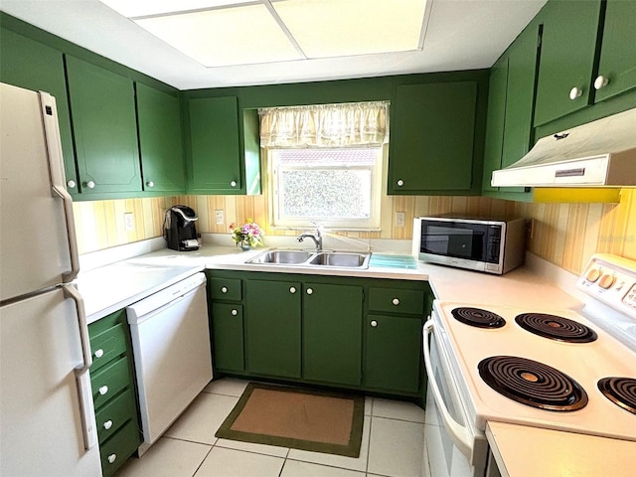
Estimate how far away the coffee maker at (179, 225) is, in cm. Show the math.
Opposite edges: (180, 204), (180, 251)
Real size ~ 36.1 cm
Apparent size = 251 - 204 = 47 px
Focal length ~ 330 px
Distance from the camera = focal length * real size / apparent size = 330 * 36.1 / 47 = 253.5 cm
